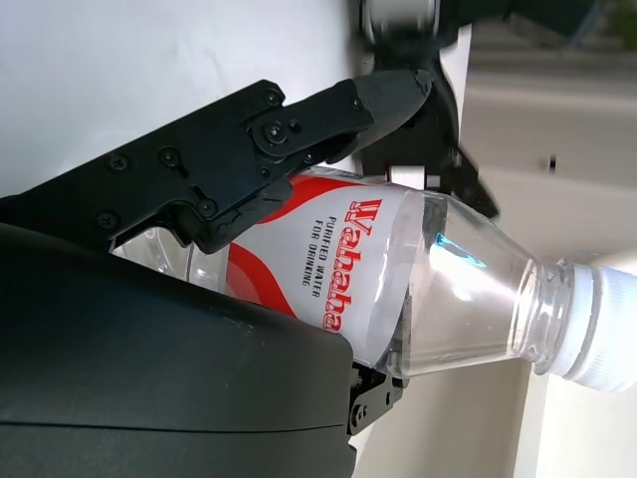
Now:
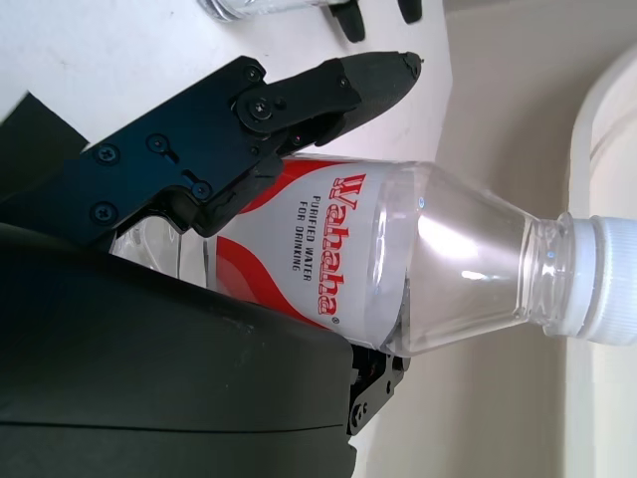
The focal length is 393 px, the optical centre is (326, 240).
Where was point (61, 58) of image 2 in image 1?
hidden
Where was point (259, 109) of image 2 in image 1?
moved
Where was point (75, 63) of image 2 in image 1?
hidden
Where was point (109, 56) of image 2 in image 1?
hidden
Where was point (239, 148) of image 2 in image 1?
moved
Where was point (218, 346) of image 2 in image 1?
on the gripper
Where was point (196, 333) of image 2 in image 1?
on the gripper
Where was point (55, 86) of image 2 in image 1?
hidden
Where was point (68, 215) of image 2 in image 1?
on the gripper
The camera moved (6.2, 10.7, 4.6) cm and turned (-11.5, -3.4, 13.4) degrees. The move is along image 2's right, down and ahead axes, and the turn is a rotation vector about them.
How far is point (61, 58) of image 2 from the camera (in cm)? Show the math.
Same point in image 1: hidden, so can't triangulate
Estimated depth ≈ 16.2 cm
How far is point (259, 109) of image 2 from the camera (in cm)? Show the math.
Same point in image 1: it moved, so can't triangulate
Estimated depth ≈ 7.9 cm
